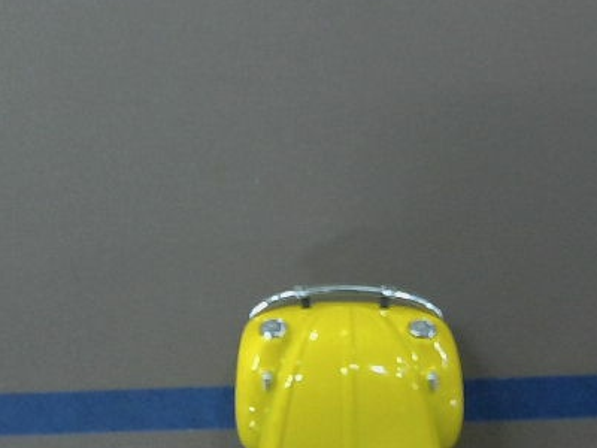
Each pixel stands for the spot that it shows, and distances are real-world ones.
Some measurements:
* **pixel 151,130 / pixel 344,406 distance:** 9 centimeters
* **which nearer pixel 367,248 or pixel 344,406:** Pixel 344,406
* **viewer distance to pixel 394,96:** 17 centimeters
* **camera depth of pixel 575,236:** 17 centimeters
